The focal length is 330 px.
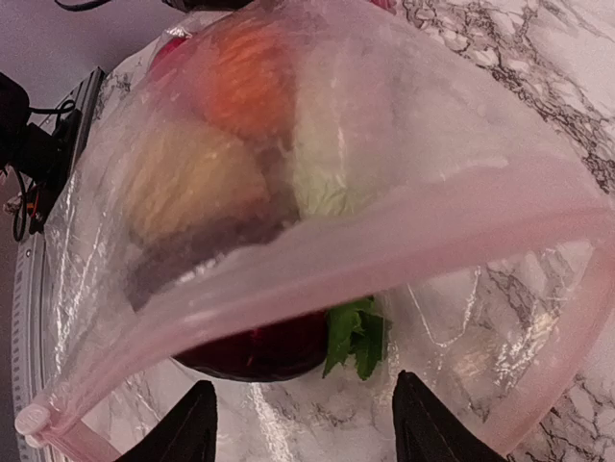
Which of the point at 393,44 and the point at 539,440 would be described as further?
the point at 393,44

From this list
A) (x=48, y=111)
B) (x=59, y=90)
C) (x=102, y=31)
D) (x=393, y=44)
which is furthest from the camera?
(x=59, y=90)

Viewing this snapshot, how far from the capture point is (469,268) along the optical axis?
0.14 m

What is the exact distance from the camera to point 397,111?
18.5 centimetres

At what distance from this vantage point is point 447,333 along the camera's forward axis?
136 mm

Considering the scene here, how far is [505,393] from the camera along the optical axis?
0.12 m

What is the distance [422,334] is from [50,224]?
1.250 feet

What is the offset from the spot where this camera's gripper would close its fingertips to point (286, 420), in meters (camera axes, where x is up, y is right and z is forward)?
(-0.043, -0.007, 0.053)

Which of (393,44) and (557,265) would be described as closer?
(557,265)

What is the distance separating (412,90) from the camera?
19.1cm

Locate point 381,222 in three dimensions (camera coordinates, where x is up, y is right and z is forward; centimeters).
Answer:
(0.3, 4.1, 16.2)

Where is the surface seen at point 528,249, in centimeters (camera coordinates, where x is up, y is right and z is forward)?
(-1.0, 11.1, 13.4)

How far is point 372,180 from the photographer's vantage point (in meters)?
0.17

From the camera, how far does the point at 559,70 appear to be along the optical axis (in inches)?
6.22

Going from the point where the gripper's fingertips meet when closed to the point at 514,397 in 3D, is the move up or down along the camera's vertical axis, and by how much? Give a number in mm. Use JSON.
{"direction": "down", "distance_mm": 23}

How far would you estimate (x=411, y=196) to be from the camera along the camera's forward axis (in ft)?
0.53

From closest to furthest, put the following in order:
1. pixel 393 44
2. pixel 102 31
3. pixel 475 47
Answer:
1. pixel 475 47
2. pixel 393 44
3. pixel 102 31

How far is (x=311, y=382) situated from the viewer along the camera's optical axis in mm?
150

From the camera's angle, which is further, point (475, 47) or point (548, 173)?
point (475, 47)

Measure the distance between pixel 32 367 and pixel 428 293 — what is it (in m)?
0.36

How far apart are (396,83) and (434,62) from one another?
0.04 meters

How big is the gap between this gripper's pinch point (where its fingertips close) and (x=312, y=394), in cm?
6.1

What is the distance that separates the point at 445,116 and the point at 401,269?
96 millimetres

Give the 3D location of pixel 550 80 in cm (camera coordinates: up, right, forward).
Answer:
(9.7, 16.4, 15.9)

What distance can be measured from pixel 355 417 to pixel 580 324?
0.12 metres

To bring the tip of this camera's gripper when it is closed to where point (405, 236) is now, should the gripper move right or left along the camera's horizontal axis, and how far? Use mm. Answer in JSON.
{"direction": "right", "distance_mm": 50}

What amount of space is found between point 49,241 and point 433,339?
376 mm
